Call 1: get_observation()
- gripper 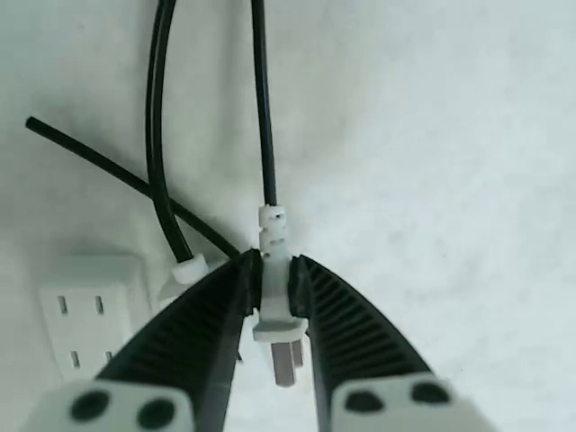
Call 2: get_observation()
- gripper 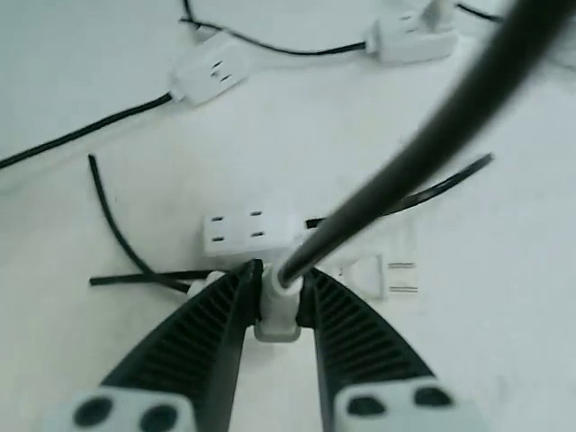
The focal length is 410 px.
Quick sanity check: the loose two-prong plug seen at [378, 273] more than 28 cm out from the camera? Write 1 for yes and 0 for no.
0
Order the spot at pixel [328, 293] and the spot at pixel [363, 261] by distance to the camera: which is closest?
The spot at pixel [328, 293]
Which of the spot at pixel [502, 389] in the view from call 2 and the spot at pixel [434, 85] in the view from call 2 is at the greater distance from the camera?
The spot at pixel [434, 85] in the view from call 2
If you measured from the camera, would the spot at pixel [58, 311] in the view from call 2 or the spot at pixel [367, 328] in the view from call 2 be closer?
The spot at pixel [367, 328] in the view from call 2
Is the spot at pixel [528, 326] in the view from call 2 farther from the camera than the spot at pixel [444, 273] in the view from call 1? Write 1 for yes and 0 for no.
1
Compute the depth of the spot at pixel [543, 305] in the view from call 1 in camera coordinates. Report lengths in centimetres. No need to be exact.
Approx. 16 cm
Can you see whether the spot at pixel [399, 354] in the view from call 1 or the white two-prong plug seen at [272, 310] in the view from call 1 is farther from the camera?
The white two-prong plug seen at [272, 310] in the view from call 1
